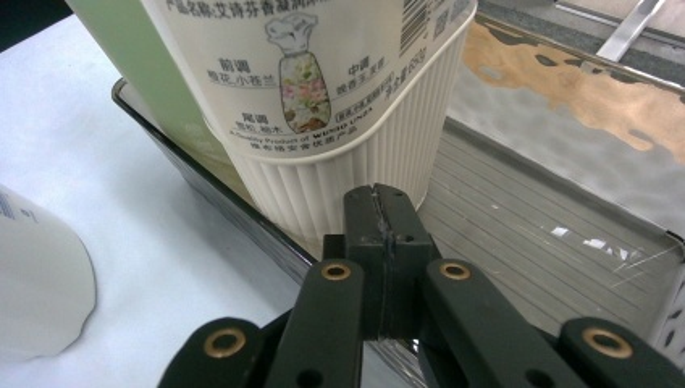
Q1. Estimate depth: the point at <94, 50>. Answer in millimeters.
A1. 312mm

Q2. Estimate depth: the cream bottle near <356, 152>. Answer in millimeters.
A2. 89mm

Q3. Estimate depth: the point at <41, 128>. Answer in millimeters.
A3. 267mm

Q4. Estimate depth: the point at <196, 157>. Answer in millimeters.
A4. 152mm

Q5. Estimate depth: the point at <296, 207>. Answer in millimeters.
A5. 104mm

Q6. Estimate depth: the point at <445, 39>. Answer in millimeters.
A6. 99mm

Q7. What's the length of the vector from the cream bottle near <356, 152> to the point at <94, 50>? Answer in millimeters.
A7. 337mm

